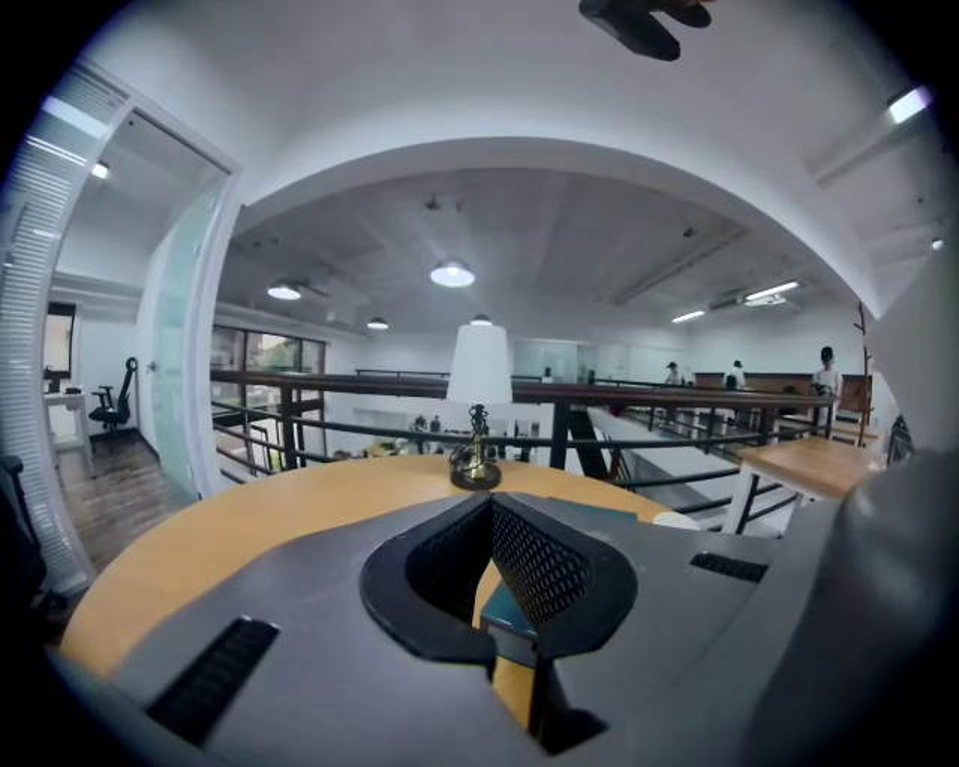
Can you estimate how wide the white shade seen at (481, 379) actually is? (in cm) About 11.9 cm
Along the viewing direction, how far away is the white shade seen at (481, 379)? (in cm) About 46.4 cm
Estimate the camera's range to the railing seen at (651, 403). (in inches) About 30.7 in
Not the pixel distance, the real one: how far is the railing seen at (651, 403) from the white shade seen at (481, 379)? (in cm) About 73.9 cm
